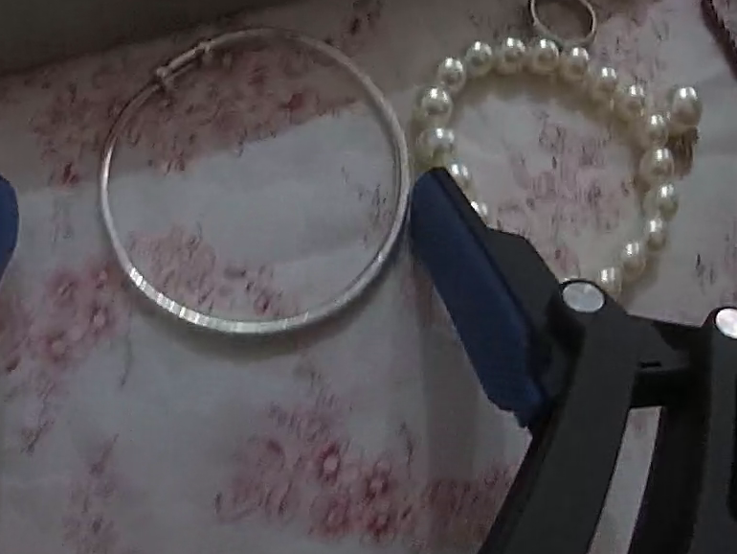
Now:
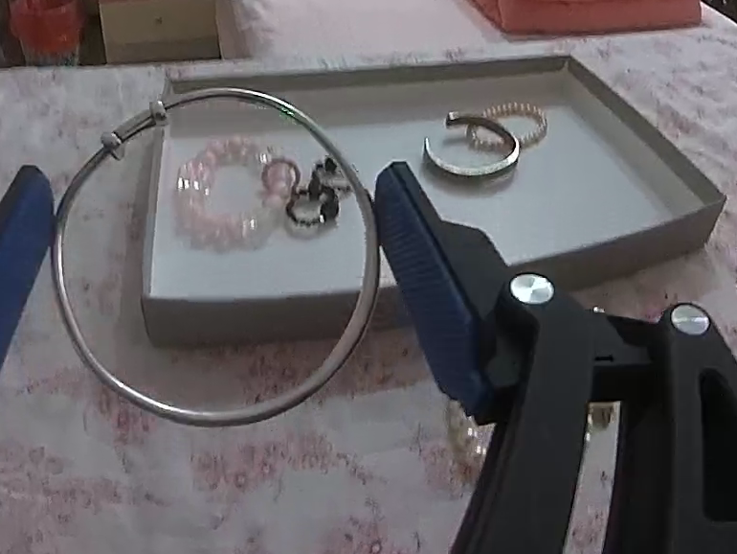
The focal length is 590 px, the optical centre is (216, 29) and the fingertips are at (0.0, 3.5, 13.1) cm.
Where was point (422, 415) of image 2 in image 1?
[374, 162]
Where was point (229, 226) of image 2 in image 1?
out of view
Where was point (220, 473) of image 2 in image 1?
[20, 336]
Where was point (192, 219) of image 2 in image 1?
out of view
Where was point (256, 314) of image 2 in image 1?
[49, 0]
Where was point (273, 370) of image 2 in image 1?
[92, 109]
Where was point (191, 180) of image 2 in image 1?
out of view
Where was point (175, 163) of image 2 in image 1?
out of view
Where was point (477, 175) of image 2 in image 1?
out of view
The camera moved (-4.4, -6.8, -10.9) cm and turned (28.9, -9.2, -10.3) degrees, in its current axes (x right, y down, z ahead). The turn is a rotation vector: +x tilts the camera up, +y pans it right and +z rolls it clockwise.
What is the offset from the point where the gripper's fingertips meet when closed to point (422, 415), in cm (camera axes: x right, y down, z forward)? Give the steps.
In image 1: (374, 162)
Lens distortion: too large to triangulate
Depth: about 19.6 cm
Right of the camera: about 8.6 cm
Down from the camera: about 16.1 cm
Offset = (right, down, depth) - fingertips = (8.6, 16.1, 19.6) - (0.0, 3.5, 13.1) = (8.6, 12.6, 6.5) cm
Between the fingers? no
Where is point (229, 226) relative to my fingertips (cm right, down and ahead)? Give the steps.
In image 1: out of view, so can't triangulate
Depth: about 30.9 cm
Right of the camera: about 0.7 cm
Down from the camera: about 10.7 cm
Offset = (right, down, depth) - fingertips = (0.7, 10.7, 30.9) - (0.0, 3.5, 13.1) = (0.7, 7.2, 17.8) cm
Between the fingers? no
